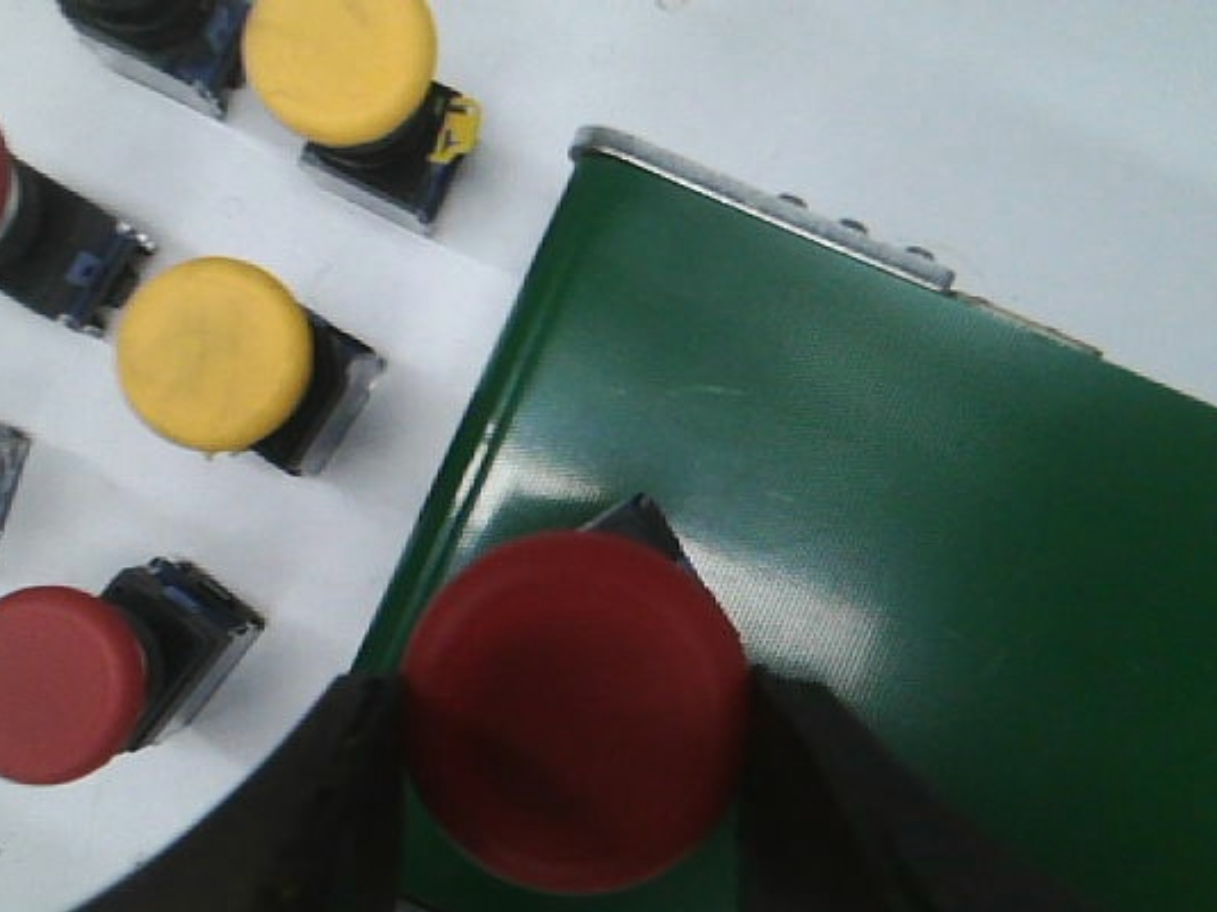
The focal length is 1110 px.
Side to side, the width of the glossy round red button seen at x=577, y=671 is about 3.7 centimeters.
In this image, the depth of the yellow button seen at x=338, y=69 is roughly 22.3 centimeters.
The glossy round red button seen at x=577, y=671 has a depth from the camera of 12.0 centimeters.
